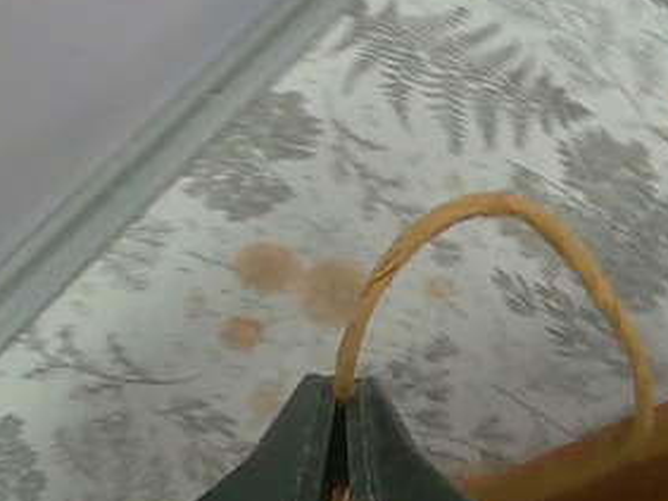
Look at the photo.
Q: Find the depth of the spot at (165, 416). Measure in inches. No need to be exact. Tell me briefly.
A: The spot at (165, 416) has a depth from the camera of 18 inches.
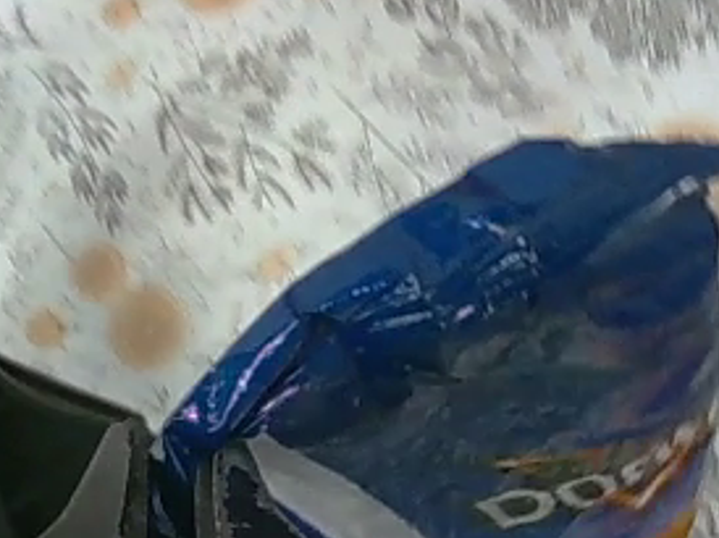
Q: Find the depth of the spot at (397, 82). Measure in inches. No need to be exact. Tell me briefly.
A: The spot at (397, 82) has a depth from the camera of 19 inches.
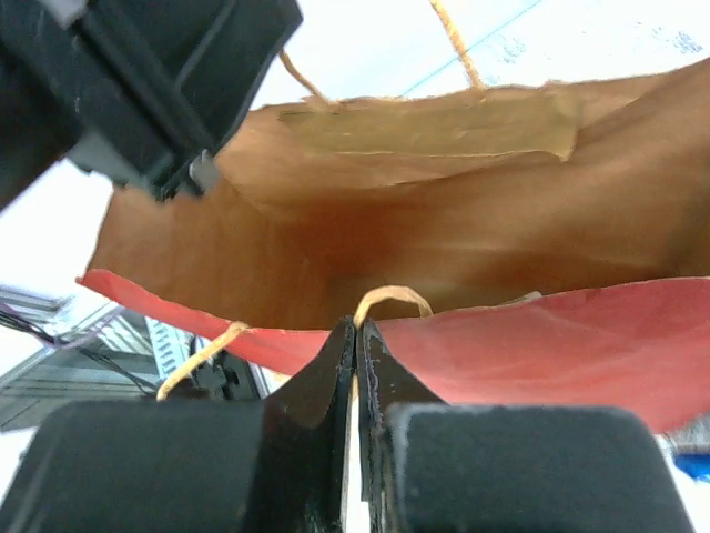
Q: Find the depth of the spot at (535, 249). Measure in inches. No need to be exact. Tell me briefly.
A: The spot at (535, 249) has a depth from the camera of 11 inches.
